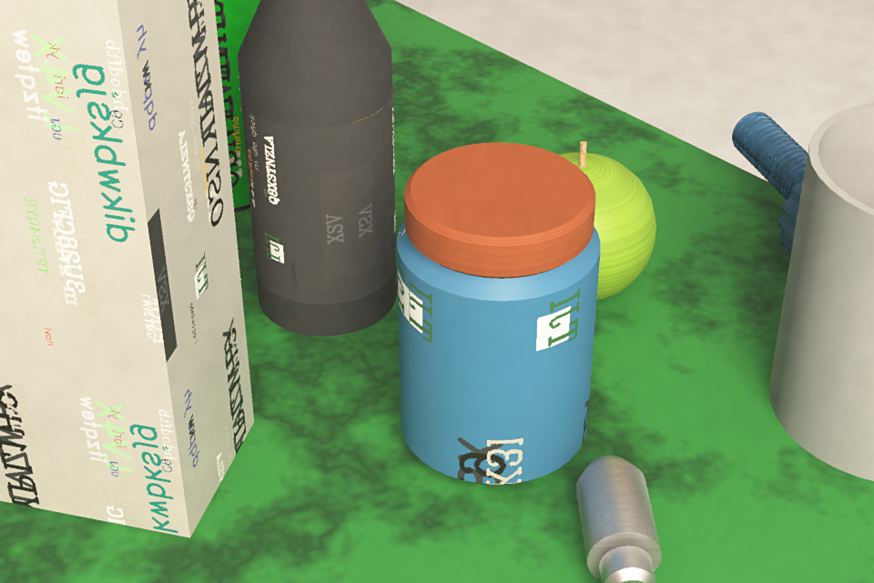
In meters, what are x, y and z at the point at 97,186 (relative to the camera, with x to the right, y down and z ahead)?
(-0.092, -0.029, 0.407)

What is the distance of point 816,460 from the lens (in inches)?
20.14

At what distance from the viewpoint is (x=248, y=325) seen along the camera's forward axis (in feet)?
1.88

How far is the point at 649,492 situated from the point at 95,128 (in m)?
0.22

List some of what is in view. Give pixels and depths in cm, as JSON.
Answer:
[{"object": "plug", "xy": [617, 522], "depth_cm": 45.5}]

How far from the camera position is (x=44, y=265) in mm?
429

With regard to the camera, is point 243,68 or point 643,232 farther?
point 643,232

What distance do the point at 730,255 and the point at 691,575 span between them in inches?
7.17

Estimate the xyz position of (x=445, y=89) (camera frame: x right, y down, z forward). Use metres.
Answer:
(0.004, -0.098, 0.729)

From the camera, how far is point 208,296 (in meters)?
0.46

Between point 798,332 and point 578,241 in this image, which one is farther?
point 798,332

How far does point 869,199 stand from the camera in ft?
1.74

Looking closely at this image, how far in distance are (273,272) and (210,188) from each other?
0.11 m

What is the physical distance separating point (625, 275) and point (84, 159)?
232 millimetres

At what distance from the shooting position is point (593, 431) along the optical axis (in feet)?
1.72

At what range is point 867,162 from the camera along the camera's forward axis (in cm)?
52.1

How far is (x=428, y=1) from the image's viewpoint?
2584 mm

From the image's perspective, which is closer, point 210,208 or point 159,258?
point 159,258
